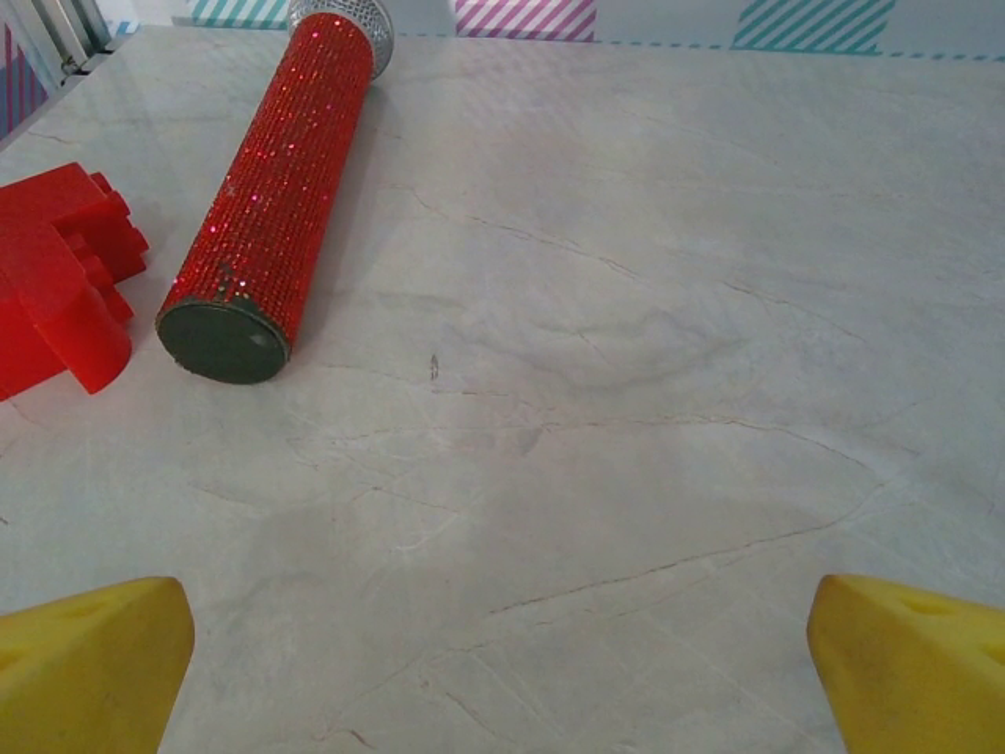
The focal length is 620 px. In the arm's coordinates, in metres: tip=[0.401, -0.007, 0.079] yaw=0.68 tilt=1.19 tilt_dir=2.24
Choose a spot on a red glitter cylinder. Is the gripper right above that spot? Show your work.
Red glitter cylinder: at (283, 189)
Where the gripper would land: (491, 716)
Error right in the picture ≈ -0.071 m
Error up in the picture ≈ 0.150 m
Picture right, in the arm's axes = (cos(yaw), sin(yaw)) = (cos(0.68), sin(0.68)) = (0.778, 0.629)
Picture up, in the arm's axes = (-sin(yaw), cos(yaw)) = (-0.629, 0.778)
Move = error right × picture right + error up × picture up = -0.071 × (0.778, 0.629) + 0.150 × (-0.629, 0.778) = (-0.150, 0.072) m
Goal = tip + move = (0.401, -0.007) + (-0.150, 0.072) = (0.251, 0.065) m
Distance to move = √((-0.150)² + 0.072²) = 0.166 m
Lined up (within 0.02 m)? 0.166 ≥ 0.02, so no
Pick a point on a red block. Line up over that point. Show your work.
Red block: at (55, 291)
Where the gripper would land: (491, 716)
Error right in the picture ≈ -0.130 m
Error up in the picture ≈ 0.104 m
Picture right, in the arm's axes = (cos(yaw), sin(yaw)) = (cos(0.68), sin(0.68)) = (0.778, 0.629)
Picture up, in the arm's axes = (-sin(yaw), cos(yaw)) = (-0.629, 0.778)
Move = error right × picture right + error up × picture up = -0.130 × (0.778, 0.629) + 0.104 × (-0.629, 0.778) = (-0.167, -0.001) m
Goal = tip + move = (0.401, -0.007) + (-0.167, -0.001) = (0.234, -0.008) m
Distance to move = √((-0.167)² + (-0.001)²) = 0.167 m
Lined up already (within 0.02 m)? 0.167 ≥ 0.02, so no
